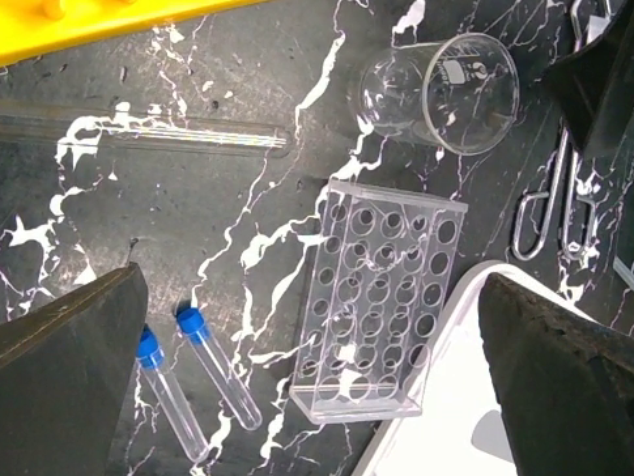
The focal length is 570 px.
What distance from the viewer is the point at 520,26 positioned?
1.166 ft

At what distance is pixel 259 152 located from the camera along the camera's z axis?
0.302m

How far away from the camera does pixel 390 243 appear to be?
1.140 feet

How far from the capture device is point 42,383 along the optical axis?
0.095 m

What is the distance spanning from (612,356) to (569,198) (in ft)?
1.137

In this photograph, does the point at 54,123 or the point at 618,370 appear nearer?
the point at 618,370

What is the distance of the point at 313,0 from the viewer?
0.967 feet

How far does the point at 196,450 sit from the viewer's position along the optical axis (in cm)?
32.0

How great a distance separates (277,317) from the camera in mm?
329

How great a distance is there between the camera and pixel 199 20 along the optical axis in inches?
10.76

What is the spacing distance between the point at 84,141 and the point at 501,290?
210 mm

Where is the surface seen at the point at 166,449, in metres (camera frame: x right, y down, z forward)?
(-0.084, 0.118, 0.319)

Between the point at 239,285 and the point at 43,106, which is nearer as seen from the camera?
the point at 43,106

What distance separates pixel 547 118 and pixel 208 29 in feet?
0.777

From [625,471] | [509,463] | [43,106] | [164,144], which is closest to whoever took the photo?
[625,471]

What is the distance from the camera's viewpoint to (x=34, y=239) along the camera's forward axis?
26.5 centimetres

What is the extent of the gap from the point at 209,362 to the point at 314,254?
0.084 m

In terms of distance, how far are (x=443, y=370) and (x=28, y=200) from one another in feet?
0.878

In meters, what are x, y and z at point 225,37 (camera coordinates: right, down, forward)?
(-0.046, -0.101, 0.280)

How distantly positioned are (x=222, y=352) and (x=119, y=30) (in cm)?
17.4

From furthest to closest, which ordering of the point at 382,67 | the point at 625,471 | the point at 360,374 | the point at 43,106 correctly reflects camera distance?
the point at 360,374, the point at 382,67, the point at 43,106, the point at 625,471

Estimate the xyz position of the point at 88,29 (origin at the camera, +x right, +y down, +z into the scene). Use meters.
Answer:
(-0.099, -0.091, 0.241)
